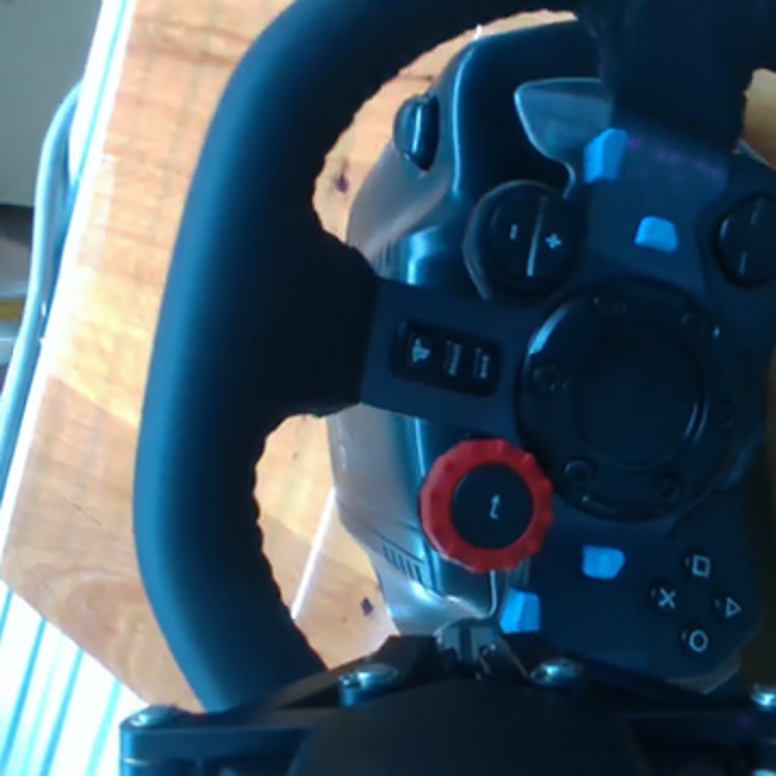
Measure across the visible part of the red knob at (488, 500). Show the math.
True size ≈ 3.3 cm
Edges: (457, 563), (514, 449)
Size in pixels = sqrt((514 - 457)^2 + (563 - 449)^2) = 127 px
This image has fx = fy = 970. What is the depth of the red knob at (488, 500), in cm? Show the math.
Depth = focal length * true size / size in pixels = 970 * 3.3 / 127 = 25.2 cm
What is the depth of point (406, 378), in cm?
24.9
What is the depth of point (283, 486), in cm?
55.2
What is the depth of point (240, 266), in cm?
21.5
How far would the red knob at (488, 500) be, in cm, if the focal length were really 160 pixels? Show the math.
Depth = focal length * true size / size in pixels = 160 * 3.3 / 127 = 4.2 cm
